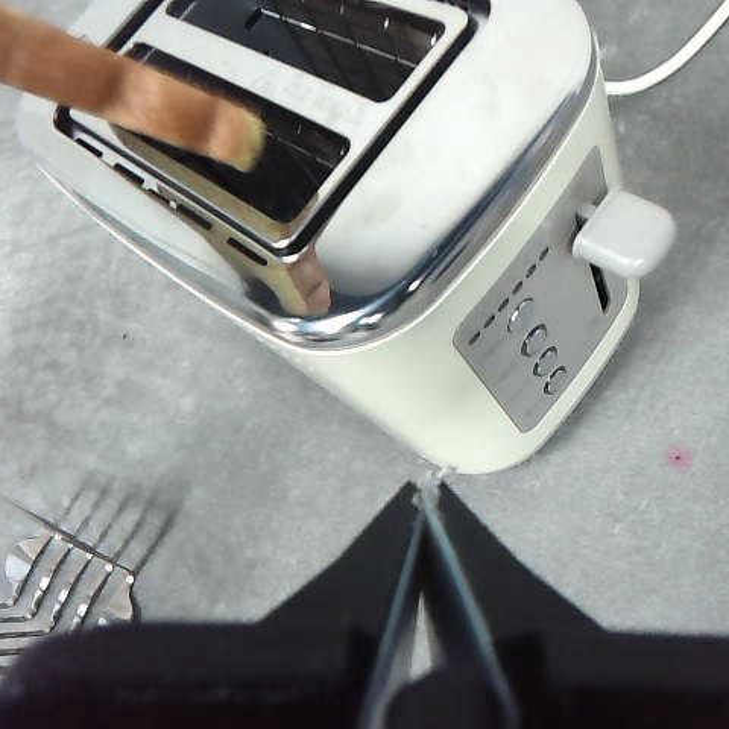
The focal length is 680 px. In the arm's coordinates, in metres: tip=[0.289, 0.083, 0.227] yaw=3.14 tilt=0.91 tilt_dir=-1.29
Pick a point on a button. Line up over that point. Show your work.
Button: pixel (535, 340)
Going straight down, the gripper lands at: (590, 628)
Gap right in the image ≈ 0.004 m
Gap up in the image ≈ 0.091 m
Image right, in the arm's axes = (cos(yaw), sin(yaw)) = (cos(3.14), sin(3.14)) = (-1.000, 0.002)
Image up, in the arm's axes = (-sin(yaw), cos(yaw)) = (-0.002, -1.000)
Move = gap right · image right + gap up · image up = 0.004 · (-1.000, 0.002) + 0.091 · (-0.002, -1.000) = (-0.004, -0.091) m
Target = tip + move = (0.289, 0.083) + (-0.004, -0.091) = (0.285, -0.008) m
Distance to move = √((-0.004)² + (-0.091)²) = 0.091 m
Lined up before the move (within 0.02 m)? 0.091 ≥ 0.02, so no
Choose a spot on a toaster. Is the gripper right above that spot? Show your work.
Toaster: pixel (433, 242)
Going straight down, the gripper lands at: (590, 628)
Gap right in the image ≈ -0.012 m
Gap up in the image ≈ 0.087 m
Image right, in the arm's axes = (cos(yaw), sin(yaw)) = (cos(3.14), sin(3.14)) = (-1.000, 0.002)
Image up, in the arm's axes = (-sin(yaw), cos(yaw)) = (-0.002, -1.000)
Move = gap right · image right + gap up · image up = -0.012 · (-1.000, 0.002) + 0.087 · (-0.002, -1.000) = (0.012, -0.087) m
Target = tip + move = (0.289, 0.083) + (0.012, -0.087) = (0.301, -0.004) m
Distance to move = √(0.012² + (-0.087)²) = 0.088 m
Lined up (within 0.02 m)? 0.088 ≥ 0.02, so no
